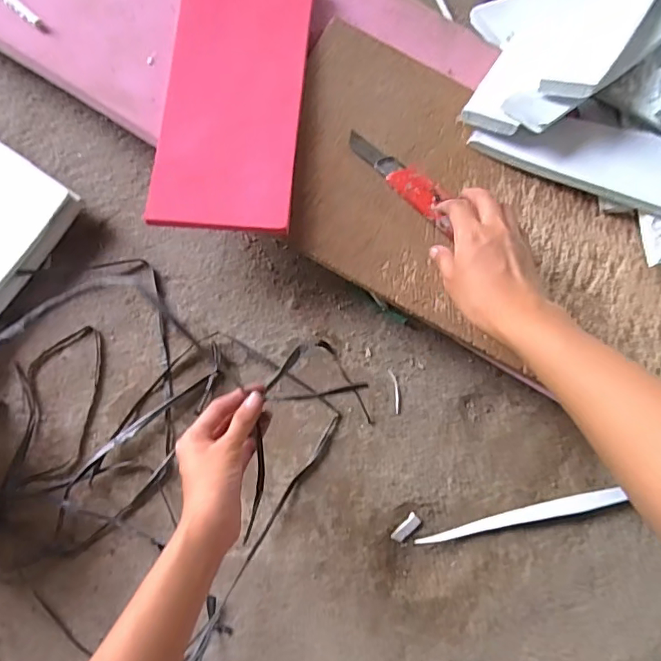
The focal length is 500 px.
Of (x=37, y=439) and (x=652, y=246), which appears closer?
(x=37, y=439)

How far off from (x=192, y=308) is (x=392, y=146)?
0.250 m

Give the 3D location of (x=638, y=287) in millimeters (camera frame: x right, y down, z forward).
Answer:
(271, -32, 513)

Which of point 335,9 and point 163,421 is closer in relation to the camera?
point 163,421

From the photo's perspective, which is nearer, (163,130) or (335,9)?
(163,130)

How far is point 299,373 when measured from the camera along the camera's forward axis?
0.513 meters

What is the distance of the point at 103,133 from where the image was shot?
0.554m

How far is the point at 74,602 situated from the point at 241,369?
0.281 meters

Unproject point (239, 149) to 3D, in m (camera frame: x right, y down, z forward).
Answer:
(-0.092, -0.166, 0.490)

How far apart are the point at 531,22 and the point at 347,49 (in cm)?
18.7

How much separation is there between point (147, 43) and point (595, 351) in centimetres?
50.4

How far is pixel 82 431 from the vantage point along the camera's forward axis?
1.525 feet

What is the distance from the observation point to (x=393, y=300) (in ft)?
1.592

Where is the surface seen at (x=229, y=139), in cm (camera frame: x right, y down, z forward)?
(-10.2, -17.6, 49.3)

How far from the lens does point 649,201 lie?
497mm

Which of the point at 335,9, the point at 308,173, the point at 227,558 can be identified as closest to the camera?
the point at 227,558

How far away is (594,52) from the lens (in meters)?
0.507

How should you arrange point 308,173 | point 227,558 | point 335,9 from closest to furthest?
1. point 227,558
2. point 308,173
3. point 335,9

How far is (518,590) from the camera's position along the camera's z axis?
48.0cm

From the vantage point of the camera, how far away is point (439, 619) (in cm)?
46.6

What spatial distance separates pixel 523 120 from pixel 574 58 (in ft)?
0.218

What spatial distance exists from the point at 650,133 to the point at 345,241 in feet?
0.923

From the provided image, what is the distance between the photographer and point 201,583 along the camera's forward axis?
0.974ft
